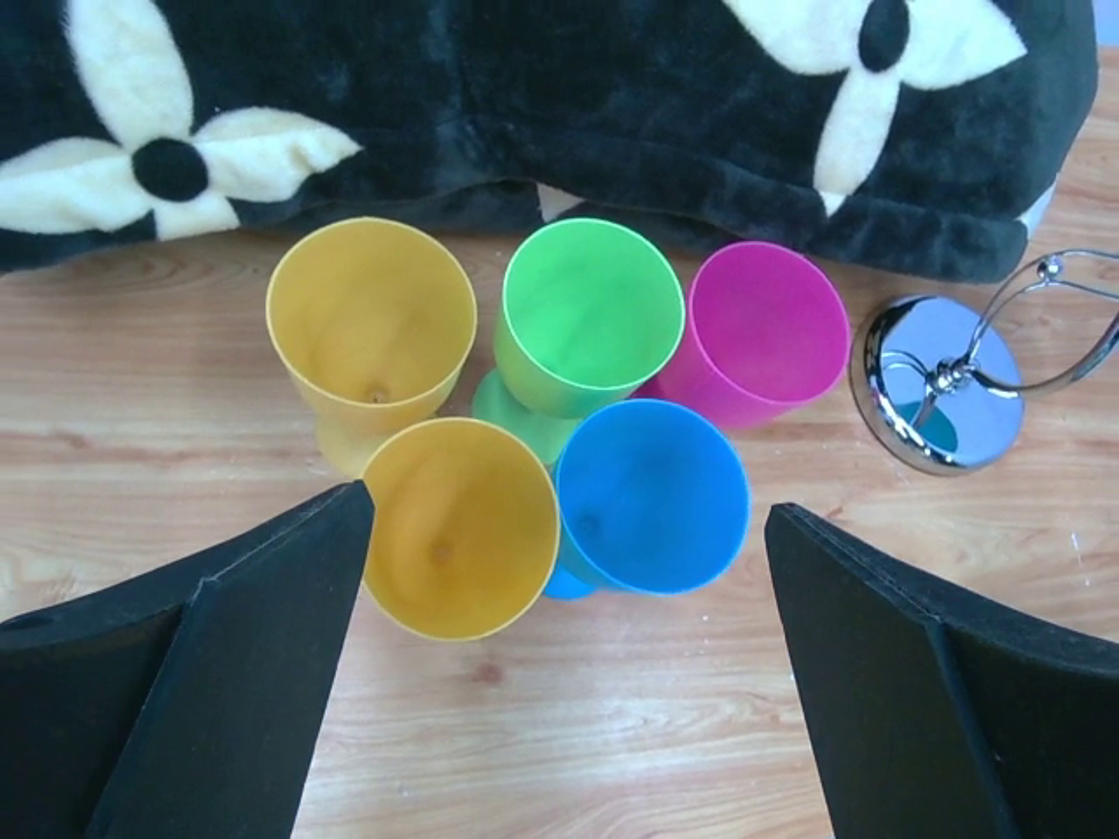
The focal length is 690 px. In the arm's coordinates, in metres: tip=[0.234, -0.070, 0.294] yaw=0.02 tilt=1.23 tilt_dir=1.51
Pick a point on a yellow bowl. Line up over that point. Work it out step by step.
Yellow bowl: at (464, 546)
Where the gripper would land: (485, 588)
Gap right in the picture ≈ -0.007 m
Gap up in the picture ≈ 0.025 m
Picture right, in the arm's axes = (cos(yaw), sin(yaw)) = (cos(0.02), sin(0.02)) = (1.000, 0.020)
Picture up, in the arm's axes = (-sin(yaw), cos(yaw)) = (-0.020, 1.000)
Move = gap right × picture right + gap up × picture up = -0.007 × (1.000, 0.020) + 0.025 × (-0.020, 1.000) = (-0.007, 0.025) m
Goal = tip + move = (0.234, -0.070) + (-0.007, 0.025) = (0.227, -0.045) m
Distance to move = √((-0.007)² + 0.025²) = 0.026 m
Lined up before moving (within 0.02 m)? 0.026 ≥ 0.02, so no
